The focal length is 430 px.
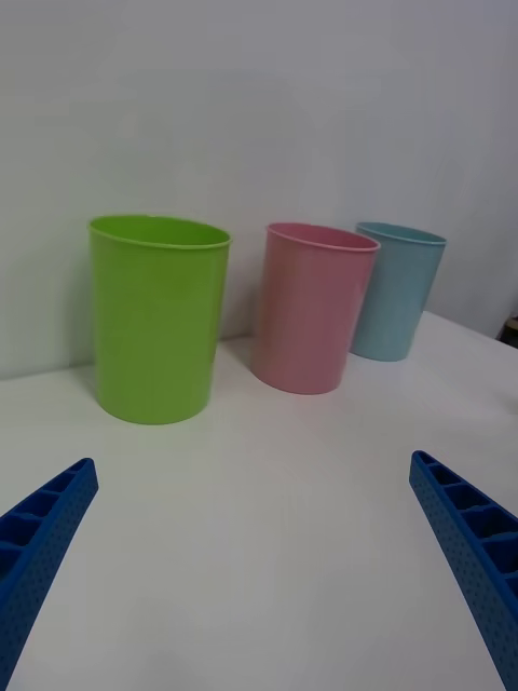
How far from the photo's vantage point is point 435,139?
82.8 cm

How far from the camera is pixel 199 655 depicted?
0.283 metres

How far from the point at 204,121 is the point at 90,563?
51.2cm

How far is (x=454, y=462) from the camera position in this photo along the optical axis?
50.1 cm

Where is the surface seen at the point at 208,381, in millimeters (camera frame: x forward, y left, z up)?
(520, 60, -41)

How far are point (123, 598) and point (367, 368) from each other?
1.661 feet

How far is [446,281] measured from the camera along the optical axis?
1074 millimetres

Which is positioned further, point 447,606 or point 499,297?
point 499,297

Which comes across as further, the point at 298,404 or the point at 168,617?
the point at 298,404

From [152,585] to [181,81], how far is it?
0.534 metres

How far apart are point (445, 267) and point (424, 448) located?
2.184 ft

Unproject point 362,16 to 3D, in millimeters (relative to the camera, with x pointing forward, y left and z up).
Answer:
(615, -153, 484)

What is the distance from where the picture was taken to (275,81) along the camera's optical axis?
57.4 centimetres

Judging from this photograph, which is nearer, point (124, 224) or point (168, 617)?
point (168, 617)

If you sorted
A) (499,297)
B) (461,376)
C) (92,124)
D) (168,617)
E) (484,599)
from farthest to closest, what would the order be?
(499,297) → (461,376) → (92,124) → (168,617) → (484,599)

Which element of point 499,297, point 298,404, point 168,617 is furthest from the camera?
point 499,297

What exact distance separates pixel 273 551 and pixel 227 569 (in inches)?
1.72

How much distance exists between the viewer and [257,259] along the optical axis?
693 mm

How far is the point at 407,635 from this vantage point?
31.7 centimetres

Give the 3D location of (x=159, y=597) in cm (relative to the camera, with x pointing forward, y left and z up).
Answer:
(31.2, 7.3, -18.5)

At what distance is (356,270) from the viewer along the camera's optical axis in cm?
53.6

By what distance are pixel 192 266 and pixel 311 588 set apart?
1.002 ft

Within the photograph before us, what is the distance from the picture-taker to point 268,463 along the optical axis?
18.17 inches
